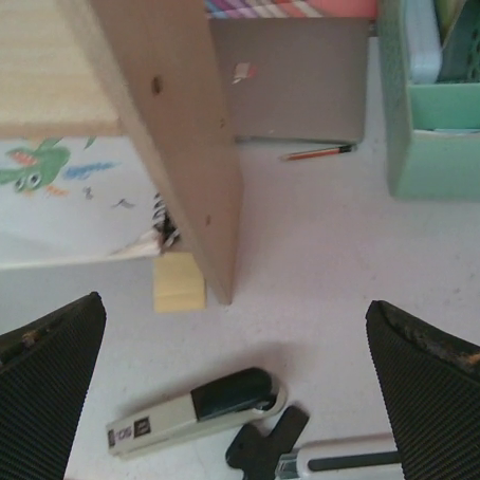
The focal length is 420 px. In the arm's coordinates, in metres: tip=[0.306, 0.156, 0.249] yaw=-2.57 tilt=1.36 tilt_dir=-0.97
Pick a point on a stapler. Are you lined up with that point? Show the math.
Stapler: pixel (244, 397)
Spot straight below the gripper: (275, 400)
Error right in the image ≈ -0.022 m
Error up in the image ≈ 0.000 m
Image right, in the arm's axes = (cos(yaw), sin(yaw)) = (cos(-2.57), sin(-2.57)) = (-0.841, -0.541)
Image up, in the arm's axes = (-sin(yaw), cos(yaw)) = (0.541, -0.841)
Move = error right · image right + error up · image up = -0.022 · (-0.841, -0.541) + 0.000 · (0.541, -0.841) = (0.019, 0.012) m
New position = tip + move = (0.306, 0.156) + (0.019, 0.012) = (0.325, 0.168) m
Length of the move = √(0.019² + 0.012²) = 0.022 m
Lined up (within 0.02 m)? 0.022 ≥ 0.02, so no
